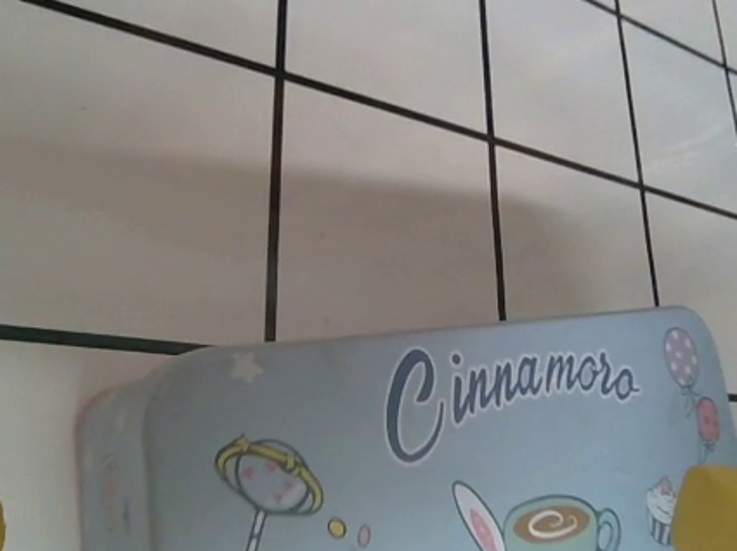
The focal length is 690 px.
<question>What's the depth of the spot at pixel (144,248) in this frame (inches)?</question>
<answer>Roughly 8in.</answer>
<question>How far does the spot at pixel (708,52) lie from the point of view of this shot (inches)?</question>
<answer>Roughly 16in from the viewpoint.</answer>
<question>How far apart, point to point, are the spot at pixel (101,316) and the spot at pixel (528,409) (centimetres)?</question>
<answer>It's about 12cm.</answer>
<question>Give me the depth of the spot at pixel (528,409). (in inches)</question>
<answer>Estimated at 6in.</answer>
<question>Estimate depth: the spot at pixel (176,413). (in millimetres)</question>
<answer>Maybe 118mm.</answer>
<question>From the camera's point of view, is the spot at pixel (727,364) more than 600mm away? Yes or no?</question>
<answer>no</answer>
